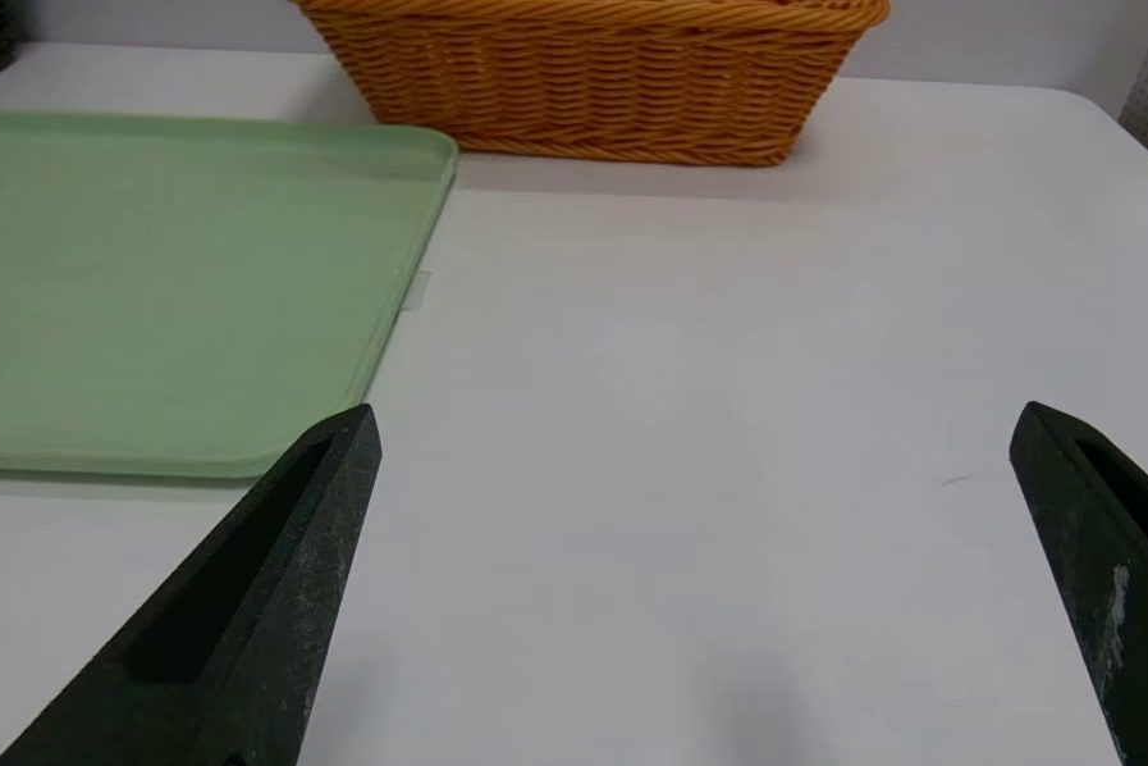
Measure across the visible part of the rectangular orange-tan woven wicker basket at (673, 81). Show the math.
True size ≈ 23.7 cm
Edge pixels: (355, 82), (828, 82)
Size in pixels = 828 − 355 = 473 px
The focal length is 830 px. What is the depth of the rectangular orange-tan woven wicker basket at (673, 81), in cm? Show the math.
Depth = focal length × true size / size in pixels = 830 × 23.7 / 473 = 41.6 cm
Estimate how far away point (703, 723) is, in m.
0.205
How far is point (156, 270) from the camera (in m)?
0.346
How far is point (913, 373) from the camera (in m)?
0.316
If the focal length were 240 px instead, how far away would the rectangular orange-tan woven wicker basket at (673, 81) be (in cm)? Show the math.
Depth = focal length × true size / size in pixels = 240 × 23.7 / 473 = 12.0 cm
